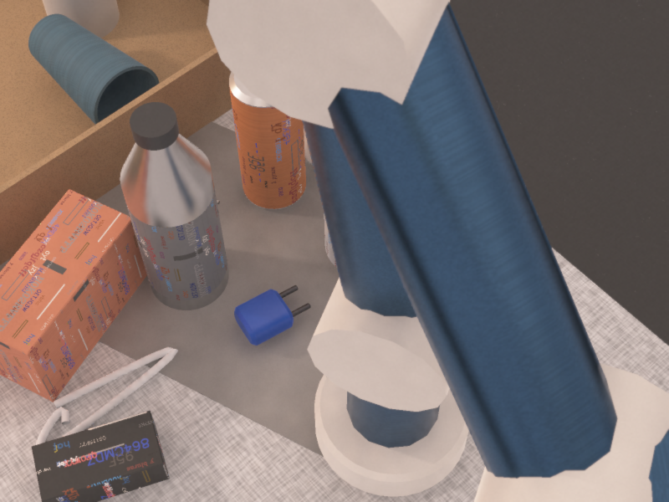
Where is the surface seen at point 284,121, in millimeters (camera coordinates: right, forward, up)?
(-37, 766, 96)

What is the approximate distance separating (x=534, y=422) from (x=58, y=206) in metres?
0.456

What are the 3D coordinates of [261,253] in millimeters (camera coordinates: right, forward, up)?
(-59, 833, -2)

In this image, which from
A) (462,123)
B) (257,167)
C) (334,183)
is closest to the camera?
(462,123)

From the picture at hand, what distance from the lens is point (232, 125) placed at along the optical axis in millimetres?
909

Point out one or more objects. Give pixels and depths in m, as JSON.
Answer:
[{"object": "box", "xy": [65, 292], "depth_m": 0.725}, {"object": "plug", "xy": [266, 315], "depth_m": 0.776}]

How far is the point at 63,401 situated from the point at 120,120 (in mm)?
224

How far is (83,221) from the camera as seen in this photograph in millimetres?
759

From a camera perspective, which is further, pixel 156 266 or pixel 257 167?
pixel 257 167

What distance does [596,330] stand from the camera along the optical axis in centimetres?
79.2

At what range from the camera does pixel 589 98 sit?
6.448 feet

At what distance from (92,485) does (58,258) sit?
0.534 ft

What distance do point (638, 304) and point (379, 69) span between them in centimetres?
142.3

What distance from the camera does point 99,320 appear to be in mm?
777

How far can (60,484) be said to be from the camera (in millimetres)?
697

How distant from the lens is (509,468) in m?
0.442

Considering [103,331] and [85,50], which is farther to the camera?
[85,50]

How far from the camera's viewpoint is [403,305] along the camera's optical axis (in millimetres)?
551
